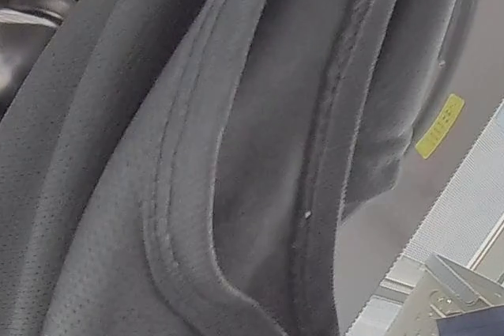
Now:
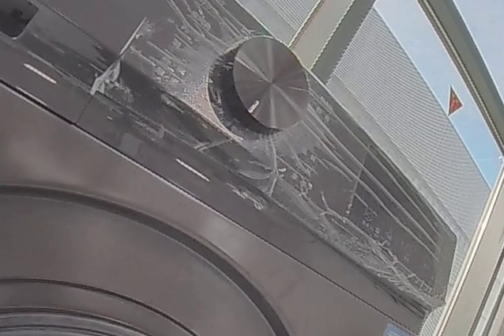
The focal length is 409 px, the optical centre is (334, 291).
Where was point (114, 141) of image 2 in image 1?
out of view
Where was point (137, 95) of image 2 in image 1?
out of view
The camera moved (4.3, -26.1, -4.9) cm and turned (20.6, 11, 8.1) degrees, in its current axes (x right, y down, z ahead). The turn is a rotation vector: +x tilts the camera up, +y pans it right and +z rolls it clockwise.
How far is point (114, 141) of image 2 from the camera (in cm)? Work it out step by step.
In image 1: out of view, so can't triangulate
Depth by eye ~ 18.8 cm
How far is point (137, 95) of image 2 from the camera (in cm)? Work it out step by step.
In image 1: out of view, so can't triangulate
Depth by eye ~ 18.5 cm
